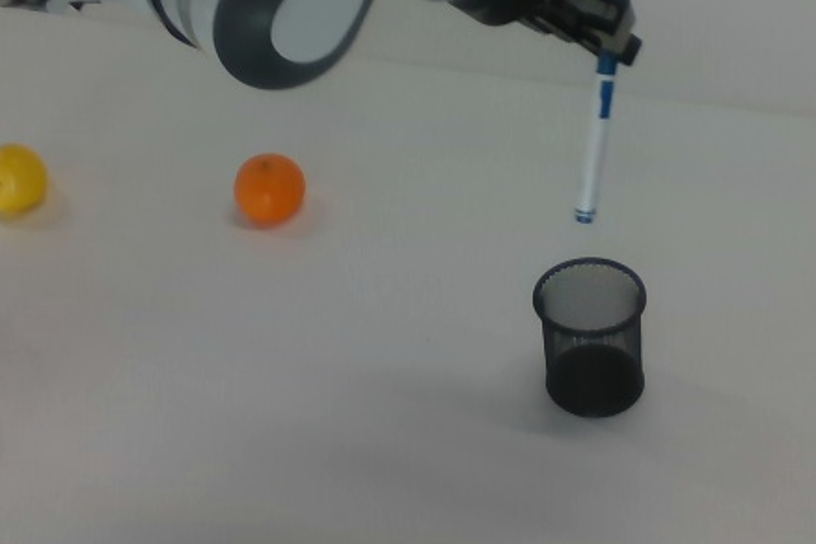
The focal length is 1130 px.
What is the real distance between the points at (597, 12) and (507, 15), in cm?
5.7
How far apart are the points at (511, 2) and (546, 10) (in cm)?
4.5
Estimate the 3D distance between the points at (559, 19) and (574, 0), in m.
0.029
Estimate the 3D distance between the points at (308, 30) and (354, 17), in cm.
2.8
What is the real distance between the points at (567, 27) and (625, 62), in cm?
7.5
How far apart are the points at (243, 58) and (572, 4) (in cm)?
23.0
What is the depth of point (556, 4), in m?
0.716
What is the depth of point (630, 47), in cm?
79.1
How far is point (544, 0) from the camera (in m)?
0.709
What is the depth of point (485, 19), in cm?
71.8
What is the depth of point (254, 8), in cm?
58.4
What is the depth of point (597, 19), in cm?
72.6
